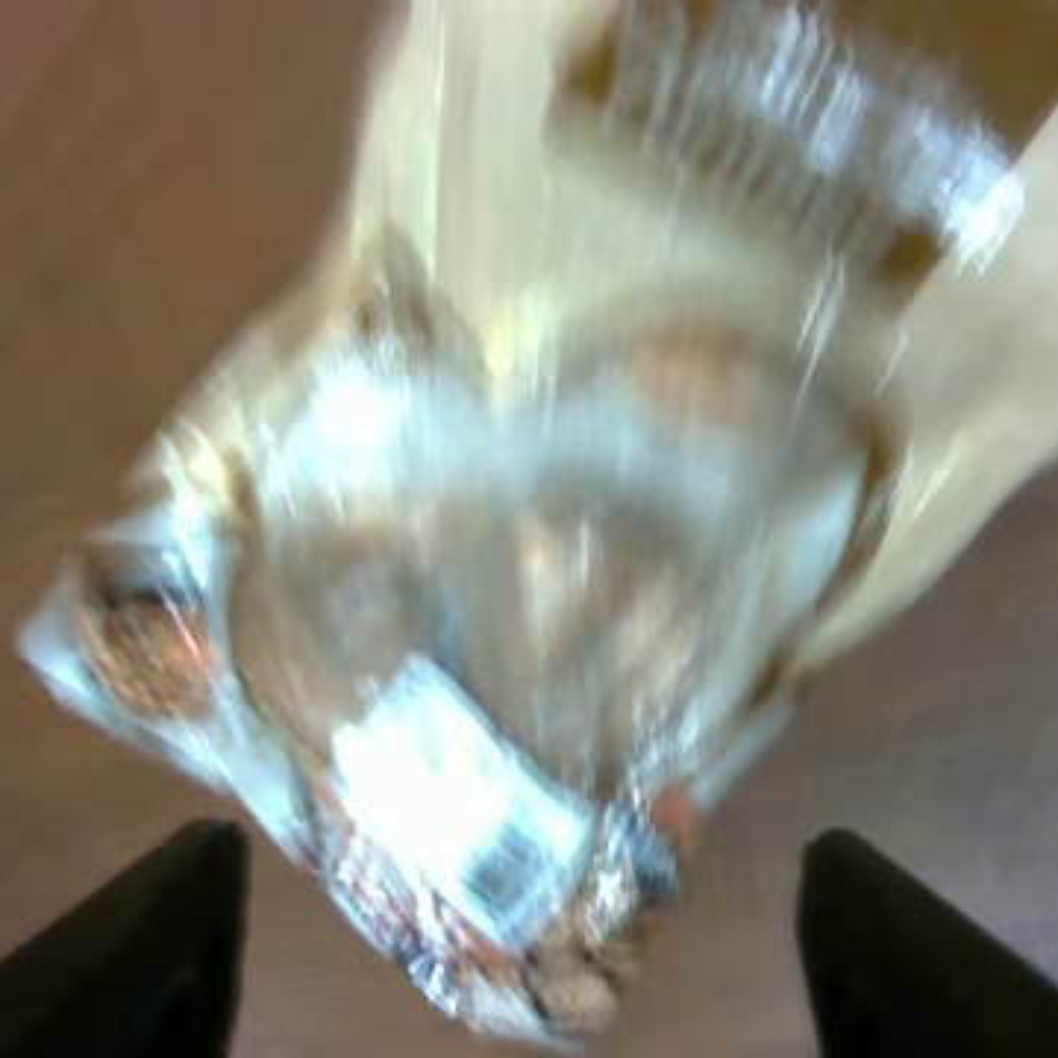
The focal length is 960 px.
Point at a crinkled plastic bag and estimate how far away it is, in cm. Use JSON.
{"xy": [703, 324], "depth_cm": 16.8}
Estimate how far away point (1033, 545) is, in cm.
16.9
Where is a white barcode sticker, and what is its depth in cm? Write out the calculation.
Location: (483, 827)
Edge pixels: (366, 720), (565, 899)
Size in pixels = √((565 − 366)² + (899 − 720)²) = 268 px
Real size ≈ 5.4 cm
Distance from the camera = focal length × real size / size in pixels = 960 × 5.4 / 268 = 19.3 cm
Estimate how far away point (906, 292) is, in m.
0.156
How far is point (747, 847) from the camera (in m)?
0.199
